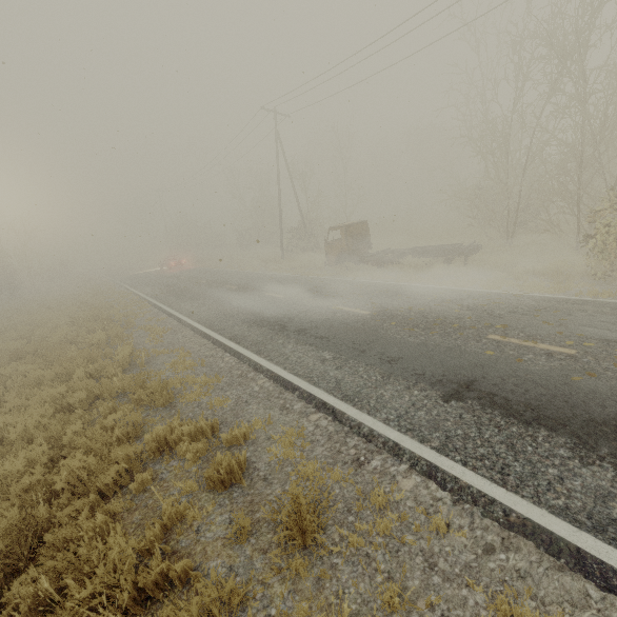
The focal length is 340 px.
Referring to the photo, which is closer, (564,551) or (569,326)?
(564,551)

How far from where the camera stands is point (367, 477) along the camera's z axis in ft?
14.4

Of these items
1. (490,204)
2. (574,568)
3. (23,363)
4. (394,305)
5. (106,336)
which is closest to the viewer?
(574,568)

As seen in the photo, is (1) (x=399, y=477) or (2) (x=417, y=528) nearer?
(2) (x=417, y=528)

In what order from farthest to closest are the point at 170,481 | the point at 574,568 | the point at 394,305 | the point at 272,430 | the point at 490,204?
1. the point at 490,204
2. the point at 394,305
3. the point at 272,430
4. the point at 170,481
5. the point at 574,568

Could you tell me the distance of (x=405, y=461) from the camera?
446cm

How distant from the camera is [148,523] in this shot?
3.99 meters

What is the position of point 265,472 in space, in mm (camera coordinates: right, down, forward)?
(-604, 2293, 4761)

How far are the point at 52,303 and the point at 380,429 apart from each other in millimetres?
26623

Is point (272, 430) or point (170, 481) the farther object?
point (272, 430)

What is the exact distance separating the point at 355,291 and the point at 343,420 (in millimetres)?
8081

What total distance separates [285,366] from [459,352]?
3.63 metres

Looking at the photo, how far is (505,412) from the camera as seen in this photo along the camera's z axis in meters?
4.82

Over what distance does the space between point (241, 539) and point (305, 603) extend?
95 centimetres

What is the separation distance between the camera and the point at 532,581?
2978mm

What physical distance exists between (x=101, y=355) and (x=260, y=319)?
18.1ft

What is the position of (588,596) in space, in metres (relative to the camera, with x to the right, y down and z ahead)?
(2.24, 2.31, 2.80)

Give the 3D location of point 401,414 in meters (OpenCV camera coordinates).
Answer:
(1.42, 1.62, 5.23)

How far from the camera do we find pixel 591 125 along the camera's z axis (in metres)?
13.5

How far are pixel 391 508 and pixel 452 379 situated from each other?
2.68 metres
